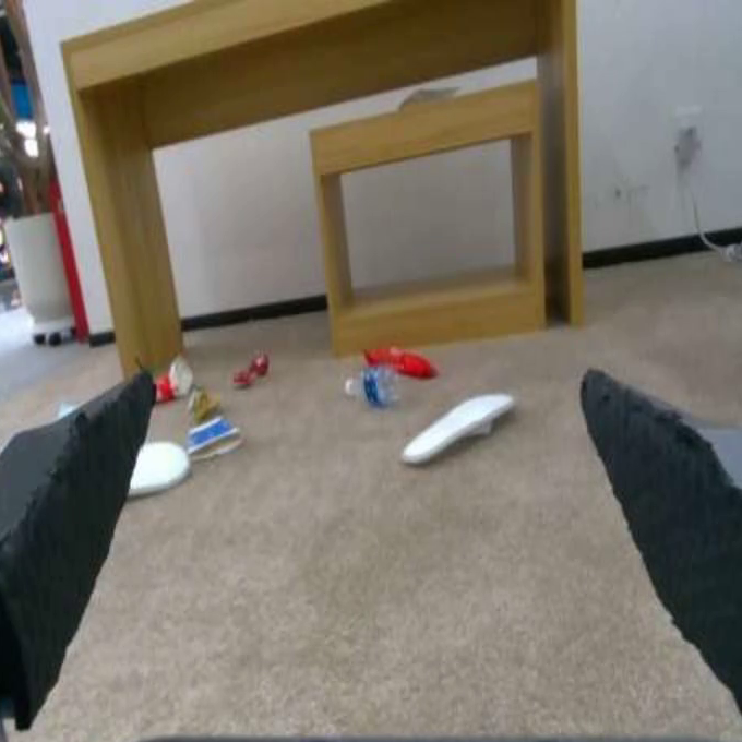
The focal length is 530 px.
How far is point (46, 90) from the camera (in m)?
2.134
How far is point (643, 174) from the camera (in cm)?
178.7
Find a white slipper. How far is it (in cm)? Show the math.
Pixel: (473, 418)
Endpoints: (402, 452), (513, 400)
Size in pixels = sqrt((513 - 402)^2 + (452 - 400)^2) = 123 px
Physical size ≈ 21.9 cm
Depth = focal length * physical size / size in pixels = 530 * 21.9 / 123 = 94.4 cm
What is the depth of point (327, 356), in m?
1.528
